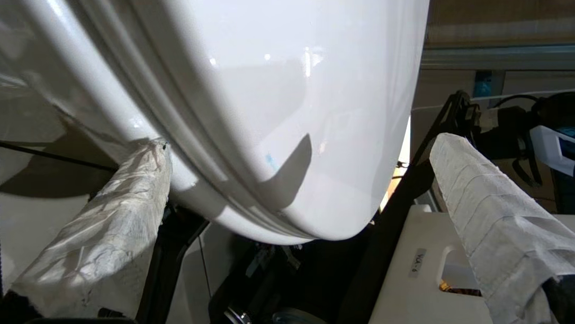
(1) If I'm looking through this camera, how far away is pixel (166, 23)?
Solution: Pixel (166, 23) sits about 0.094 metres away.
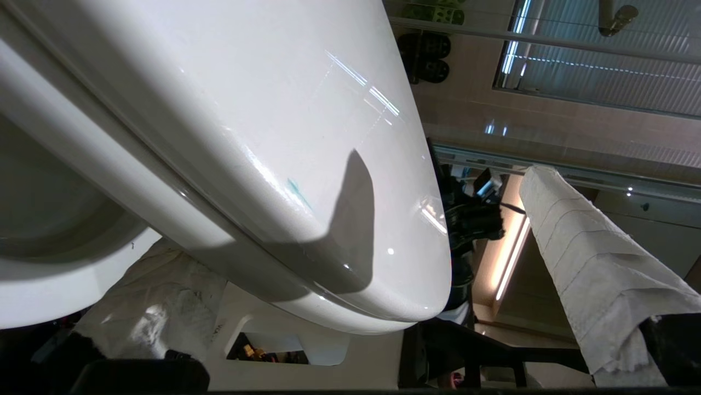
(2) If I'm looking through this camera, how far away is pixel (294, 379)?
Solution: Pixel (294, 379) sits about 0.348 metres away.
